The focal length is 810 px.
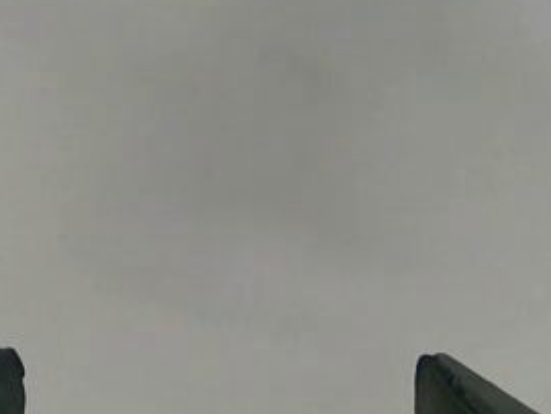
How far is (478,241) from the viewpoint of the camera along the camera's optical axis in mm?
291

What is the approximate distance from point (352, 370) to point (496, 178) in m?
0.092

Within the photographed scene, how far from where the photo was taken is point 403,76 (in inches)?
10.41

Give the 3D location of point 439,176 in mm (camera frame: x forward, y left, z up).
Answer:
(279, -56, 10)

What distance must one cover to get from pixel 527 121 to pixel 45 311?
18.2 centimetres

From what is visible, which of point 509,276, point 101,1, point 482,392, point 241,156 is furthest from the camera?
point 509,276

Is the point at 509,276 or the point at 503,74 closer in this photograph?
the point at 503,74

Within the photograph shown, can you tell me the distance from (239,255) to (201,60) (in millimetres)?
71

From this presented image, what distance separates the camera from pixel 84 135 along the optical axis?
26.6 cm

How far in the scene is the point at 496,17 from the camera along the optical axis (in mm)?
258

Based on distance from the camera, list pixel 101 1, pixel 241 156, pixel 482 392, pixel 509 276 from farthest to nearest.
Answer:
pixel 509 276 → pixel 241 156 → pixel 101 1 → pixel 482 392

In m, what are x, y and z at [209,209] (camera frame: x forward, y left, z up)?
(0.279, 0.023, -0.001)

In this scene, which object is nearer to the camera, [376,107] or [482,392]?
[482,392]

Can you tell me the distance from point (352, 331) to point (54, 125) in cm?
13.2

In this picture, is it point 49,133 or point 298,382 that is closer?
point 49,133

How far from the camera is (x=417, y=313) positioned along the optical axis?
30.2 cm

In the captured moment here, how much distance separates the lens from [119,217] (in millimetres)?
279

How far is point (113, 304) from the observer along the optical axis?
29.2cm

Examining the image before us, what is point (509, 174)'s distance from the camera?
0.920 ft

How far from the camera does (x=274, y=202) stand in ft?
0.919

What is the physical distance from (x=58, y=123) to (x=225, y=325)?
96mm

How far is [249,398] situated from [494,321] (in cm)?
9.9

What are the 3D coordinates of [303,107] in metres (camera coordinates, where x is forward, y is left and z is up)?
(0.267, -0.009, 0.032)
